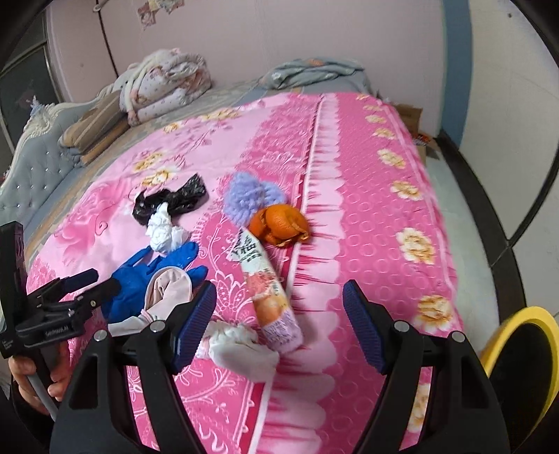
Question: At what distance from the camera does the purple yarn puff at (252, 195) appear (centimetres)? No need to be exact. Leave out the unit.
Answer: 23

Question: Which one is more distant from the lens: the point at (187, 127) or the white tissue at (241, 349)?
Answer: point at (187, 127)

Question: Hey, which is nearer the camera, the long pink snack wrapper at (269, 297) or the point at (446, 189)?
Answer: long pink snack wrapper at (269, 297)

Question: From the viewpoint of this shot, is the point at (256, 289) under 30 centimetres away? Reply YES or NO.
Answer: YES

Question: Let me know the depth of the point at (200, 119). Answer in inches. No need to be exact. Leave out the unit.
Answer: 25

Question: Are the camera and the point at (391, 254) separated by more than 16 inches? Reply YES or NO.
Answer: NO

